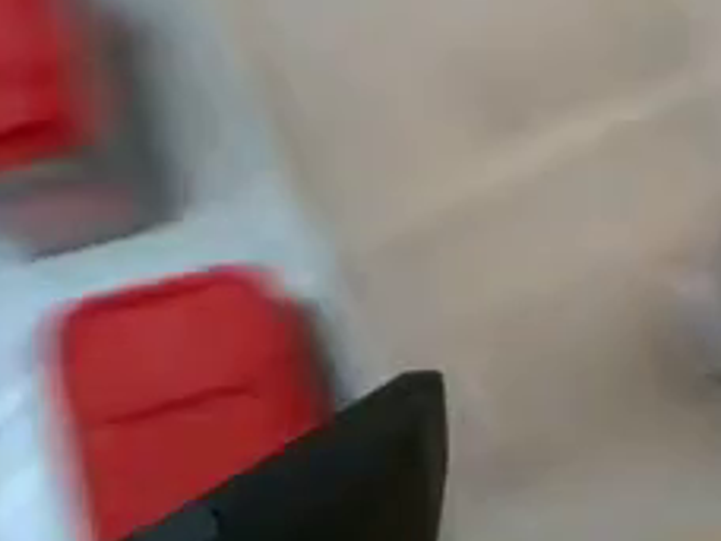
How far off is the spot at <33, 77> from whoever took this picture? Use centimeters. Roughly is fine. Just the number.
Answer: 23
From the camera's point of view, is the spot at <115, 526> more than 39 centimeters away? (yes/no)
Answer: no
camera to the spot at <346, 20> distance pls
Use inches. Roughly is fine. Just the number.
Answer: 13
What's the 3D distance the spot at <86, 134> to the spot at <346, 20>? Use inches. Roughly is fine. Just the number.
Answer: 4
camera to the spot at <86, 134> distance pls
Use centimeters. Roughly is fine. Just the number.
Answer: 24
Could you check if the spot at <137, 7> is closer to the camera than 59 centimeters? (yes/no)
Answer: yes
